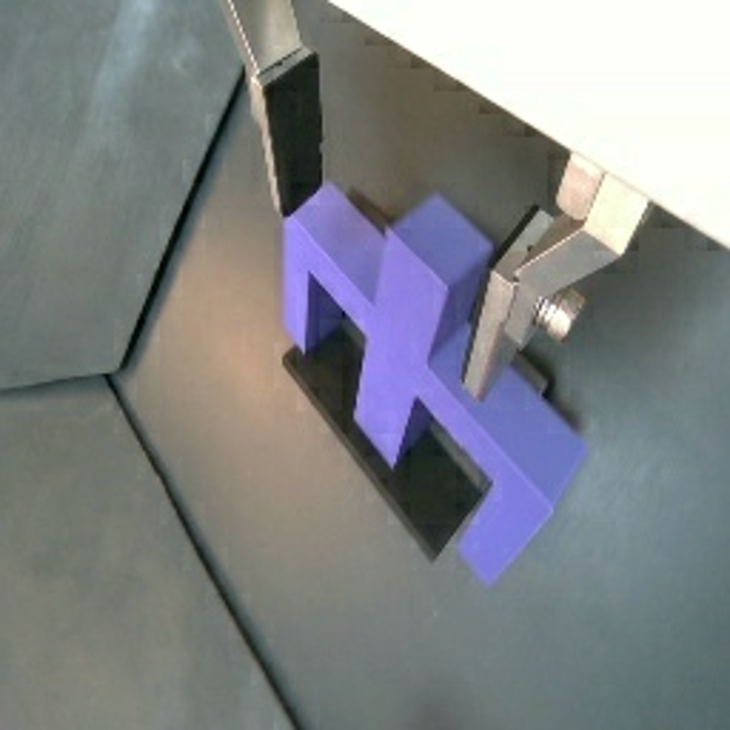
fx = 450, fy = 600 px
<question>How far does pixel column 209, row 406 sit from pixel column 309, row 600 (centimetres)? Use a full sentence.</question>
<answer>As the crow flies, pixel column 309, row 600 to pixel column 209, row 406 is 13.1 cm.</answer>
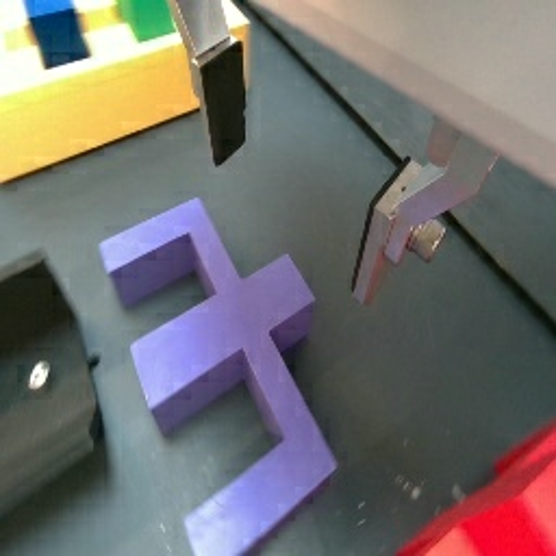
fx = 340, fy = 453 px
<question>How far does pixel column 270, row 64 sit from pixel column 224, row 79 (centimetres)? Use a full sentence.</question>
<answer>As the crow flies, pixel column 224, row 79 to pixel column 270, row 64 is 25.6 cm.</answer>
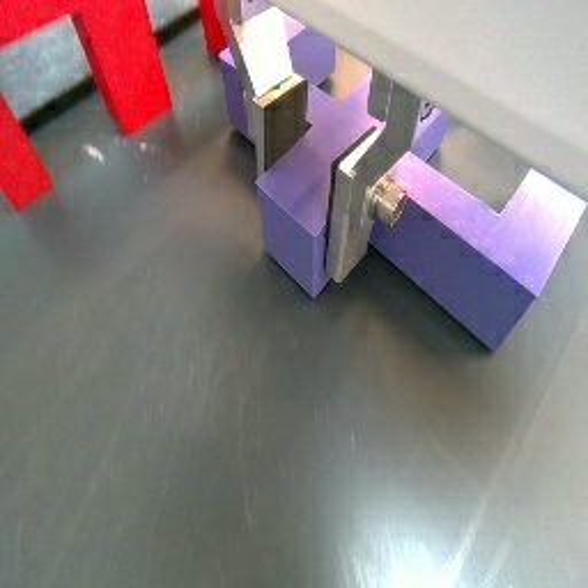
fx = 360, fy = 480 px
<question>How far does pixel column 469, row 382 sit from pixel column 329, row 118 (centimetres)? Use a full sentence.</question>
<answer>As the crow flies, pixel column 329, row 118 to pixel column 469, row 382 is 10.0 cm.</answer>
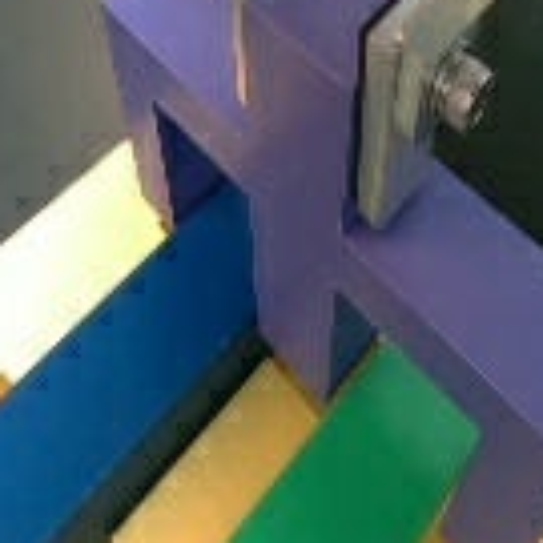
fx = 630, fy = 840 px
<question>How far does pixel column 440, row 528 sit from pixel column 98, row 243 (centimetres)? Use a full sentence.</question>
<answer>As the crow flies, pixel column 98, row 243 to pixel column 440, row 528 is 14.9 cm.</answer>
